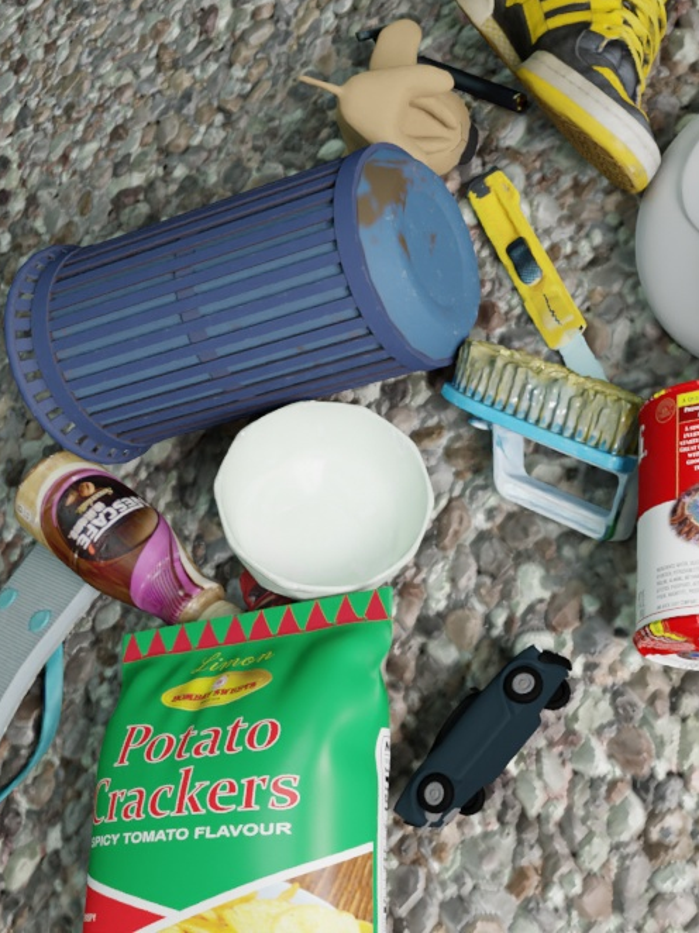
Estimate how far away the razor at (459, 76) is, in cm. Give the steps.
Edges: (361, 31), (527, 109)
Physical size across the view ~ 12.1 cm
Size in pixels = sqrt((527 - 361)**2 + (109 - 31)**2) = 183 px
Focal length ~ 1290 px
Distance = focal length * physical size / size in pixels = 1290 * 12.1 / 183 = 85.3 cm
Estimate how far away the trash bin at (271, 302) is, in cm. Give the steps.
Edges: (14, 377), (469, 233)
Physical size across the view ~ 27.9 cm
Size in pixels = sqrt((469 - 14)**2 + (377 - 233)**2) = 477 px
Distance = focal length * physical size / size in pixels = 1290 * 27.9 / 477 = 75.5 cm
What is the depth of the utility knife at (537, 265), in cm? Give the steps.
Edges: (482, 174), (589, 377)
Physical size across the view ~ 13.5 cm
Size in pixels = sqrt((589 - 482)**2 + (377 - 174)**2) = 229 px
Distance = focal length * physical size / size in pixels = 1290 * 13.5 / 229 = 76.0 cm
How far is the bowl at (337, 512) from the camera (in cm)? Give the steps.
Edges: (213, 497), (433, 497)
Physical size across the view ~ 12.2 cm
Size in pixels = 433 - 213 = 220 px
Distance = focal length * physical size / size in pixels = 1290 * 12.2 / 220 = 71.5 cm
